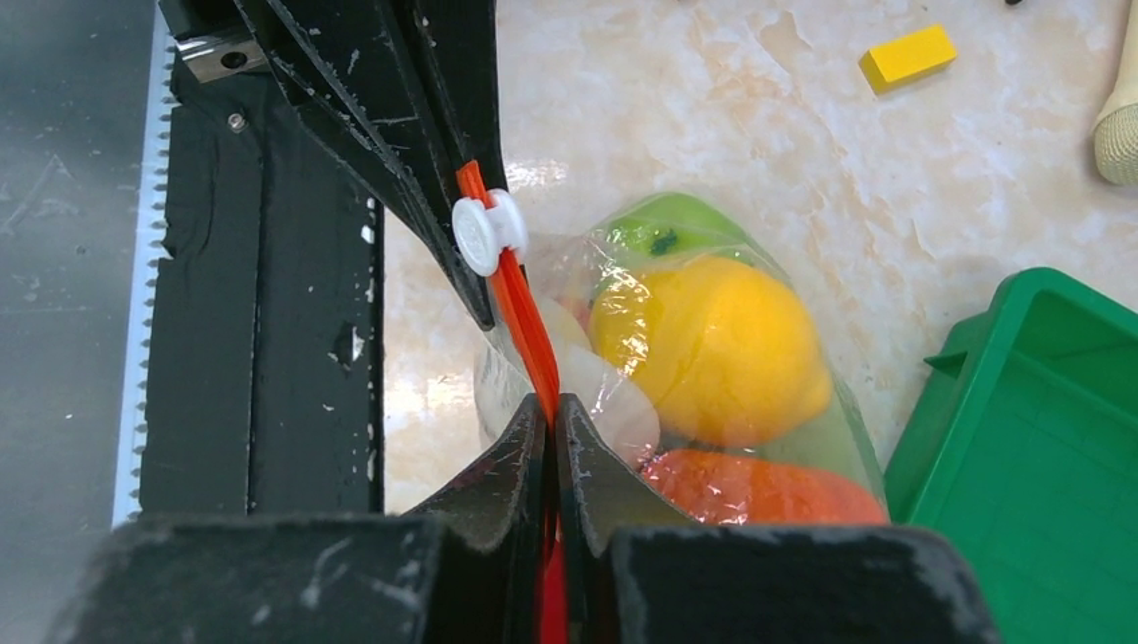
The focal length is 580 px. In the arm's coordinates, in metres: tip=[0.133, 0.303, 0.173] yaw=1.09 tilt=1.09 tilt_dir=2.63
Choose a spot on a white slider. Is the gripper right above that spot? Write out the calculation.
White slider: at (491, 231)
Spot straight below the gripper: (539, 430)
Offset right in the image ≈ -0.015 m
Offset up in the image ≈ 0.031 m
Image right, in the arm's axes = (cos(yaw), sin(yaw)) = (cos(1.09), sin(1.09)) = (0.462, 0.887)
Image up, in the arm's axes = (-sin(yaw), cos(yaw)) = (-0.887, 0.462)
Move = offset right × image right + offset up × image up = -0.015 × (0.462, 0.887) + 0.031 × (-0.887, 0.462) = (-0.034, 0.001) m
Goal = tip + move = (0.133, 0.303) + (-0.034, 0.001) = (0.099, 0.304) m
Distance to move = √((-0.034)² + 0.001²) = 0.034 m
Lined up (within 0.02 m)? 0.034 ≥ 0.02, so no
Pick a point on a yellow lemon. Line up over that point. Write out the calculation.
Yellow lemon: at (701, 328)
Spot straight below the gripper: (539, 430)
Offset right in the image ≈ 0.048 m
Offset up in the image ≈ 0.027 m
Image right, in the arm's axes = (cos(yaw), sin(yaw)) = (cos(1.09), sin(1.09)) = (0.462, 0.887)
Image up, in the arm's axes = (-sin(yaw), cos(yaw)) = (-0.887, 0.462)
Move = offset right × image right + offset up × image up = 0.048 × (0.462, 0.887) + 0.027 × (-0.887, 0.462) = (-0.002, 0.055) m
Goal = tip + move = (0.133, 0.303) + (-0.002, 0.055) = (0.131, 0.358) m
Distance to move = √((-0.002)² + 0.055²) = 0.055 m
Lined up before the move (within 0.02 m)? 0.055 ≥ 0.02, so no
